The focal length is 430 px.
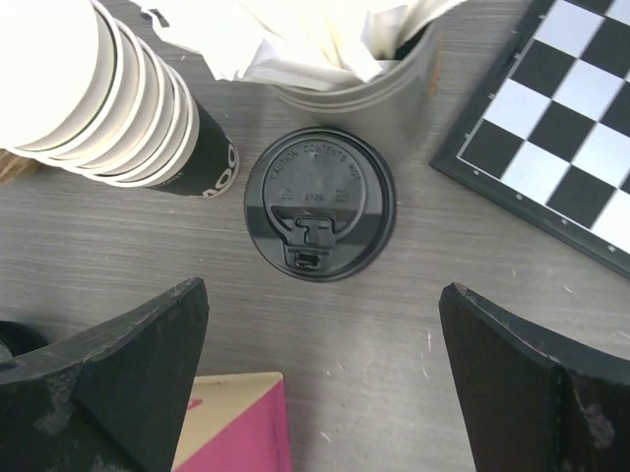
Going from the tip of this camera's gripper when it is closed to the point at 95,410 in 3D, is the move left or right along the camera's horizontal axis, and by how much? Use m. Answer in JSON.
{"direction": "left", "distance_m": 0.044}

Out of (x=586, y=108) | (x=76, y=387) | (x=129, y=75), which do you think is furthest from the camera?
(x=586, y=108)

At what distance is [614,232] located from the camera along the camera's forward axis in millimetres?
288

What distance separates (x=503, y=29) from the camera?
1.110ft

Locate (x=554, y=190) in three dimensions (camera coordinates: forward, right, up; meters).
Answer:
(0.301, 0.174, 0.033)

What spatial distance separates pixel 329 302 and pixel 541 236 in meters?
0.174

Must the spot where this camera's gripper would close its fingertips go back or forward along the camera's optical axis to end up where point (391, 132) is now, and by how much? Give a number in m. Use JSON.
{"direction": "forward", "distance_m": 0.115}

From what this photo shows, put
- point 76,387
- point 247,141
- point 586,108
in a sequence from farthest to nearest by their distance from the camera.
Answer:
point 247,141 → point 586,108 → point 76,387

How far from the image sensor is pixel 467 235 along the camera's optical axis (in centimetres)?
33.1

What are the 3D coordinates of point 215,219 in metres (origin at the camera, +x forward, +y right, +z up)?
(0.383, -0.088, 0.014)

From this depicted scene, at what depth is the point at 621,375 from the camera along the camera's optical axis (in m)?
0.068

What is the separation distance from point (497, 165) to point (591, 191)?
0.218 feet

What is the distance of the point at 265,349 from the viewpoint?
360mm

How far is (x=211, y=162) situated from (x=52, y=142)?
12.5 centimetres

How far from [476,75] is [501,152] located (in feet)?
0.243

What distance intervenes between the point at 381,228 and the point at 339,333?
0.141m

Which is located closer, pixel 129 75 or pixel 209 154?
pixel 129 75

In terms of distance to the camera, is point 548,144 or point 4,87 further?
point 548,144

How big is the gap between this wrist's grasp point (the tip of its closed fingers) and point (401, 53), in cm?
13.7

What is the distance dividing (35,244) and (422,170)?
1.234ft

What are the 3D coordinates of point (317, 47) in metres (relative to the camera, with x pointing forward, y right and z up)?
(0.178, 0.001, 0.079)

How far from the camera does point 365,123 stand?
23.9cm

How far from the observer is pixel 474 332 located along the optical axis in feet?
0.373

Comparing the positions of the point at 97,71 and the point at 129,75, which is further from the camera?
the point at 129,75

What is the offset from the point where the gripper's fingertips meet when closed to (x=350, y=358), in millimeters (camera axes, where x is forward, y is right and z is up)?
(193, 26, -79)

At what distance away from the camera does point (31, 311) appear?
418 mm

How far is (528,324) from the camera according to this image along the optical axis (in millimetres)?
103
